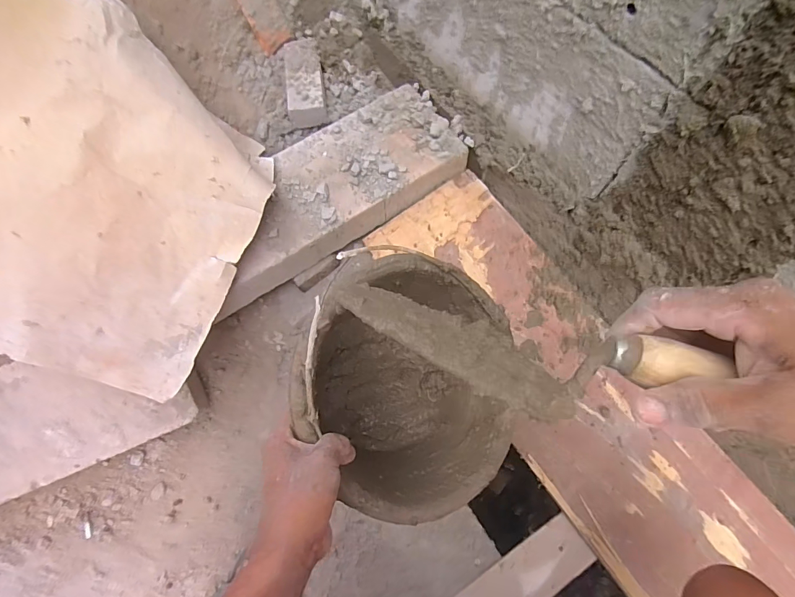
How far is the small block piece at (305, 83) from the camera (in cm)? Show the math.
Edges: (298, 39), (309, 127)
Physical size ≈ 19.0 cm
Size in pixels = √((309 - 298)² + (127 - 39)²) = 89 px
Focal length ≈ 390 px
Depth = focal length × physical size / size in pixels = 390 × 19.0 / 89 = 83.3 cm
